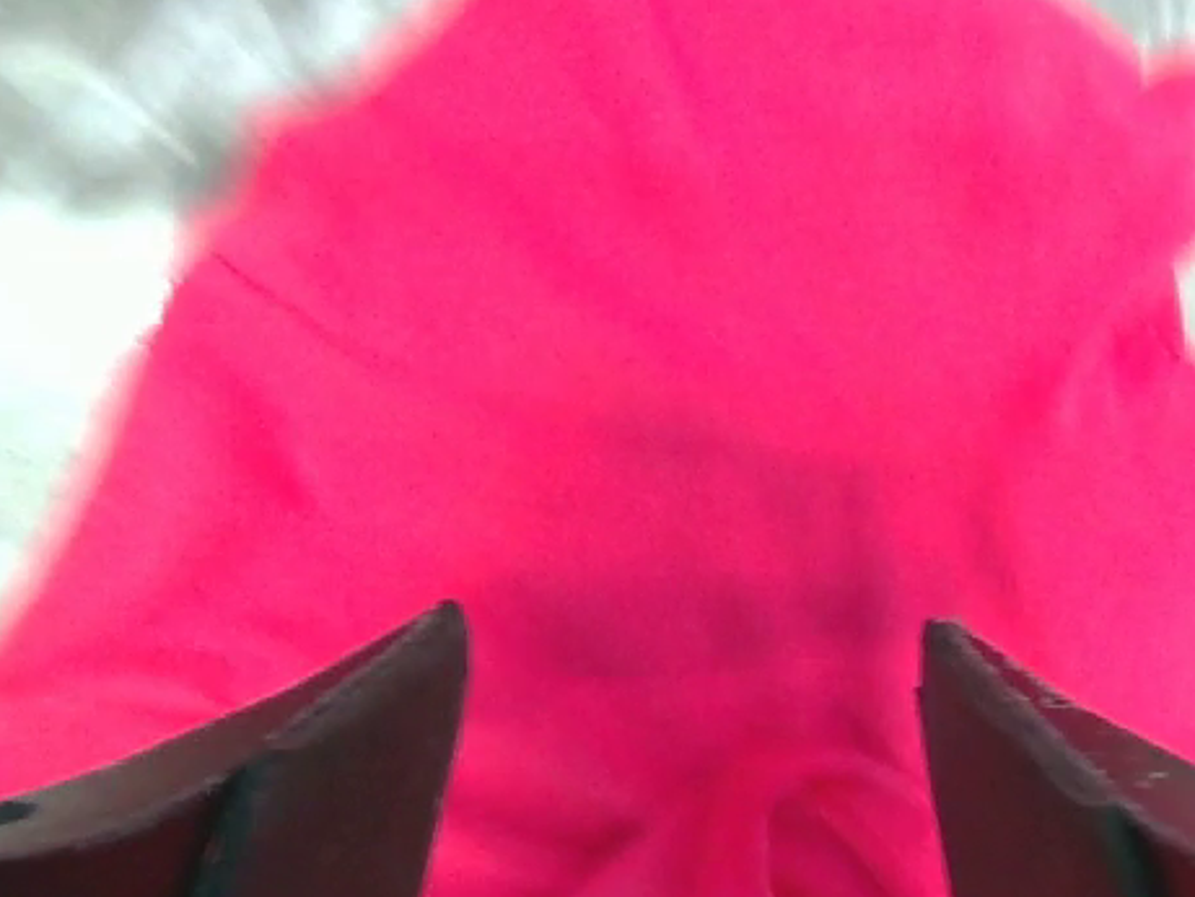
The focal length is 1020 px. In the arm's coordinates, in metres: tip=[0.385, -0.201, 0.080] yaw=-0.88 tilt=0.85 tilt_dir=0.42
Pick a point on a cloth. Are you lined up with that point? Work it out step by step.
Cloth: pixel (701, 322)
Spot straight below the gripper: (612, 581)
Error right in the picture ≈ 0.018 m
Error up in the picture ≈ 0.053 m
Picture right, in the arm's axes = (cos(yaw), sin(yaw)) = (cos(-0.88), sin(-0.88)) = (0.637, -0.771)
Picture up, in the arm's axes = (-sin(yaw), cos(yaw)) = (0.771, 0.637)
Move = error right × picture right + error up × picture up = 0.018 × (0.637, -0.771) + 0.053 × (0.771, 0.637) = (0.052, 0.020) m
Goal = tip + move = (0.385, -0.201) + (0.052, 0.020) = (0.437, -0.181) m
Length of the move = √(0.052² + 0.020²) = 0.056 m
Lined up (within 0.02 m)? 0.056 ≥ 0.02, so no
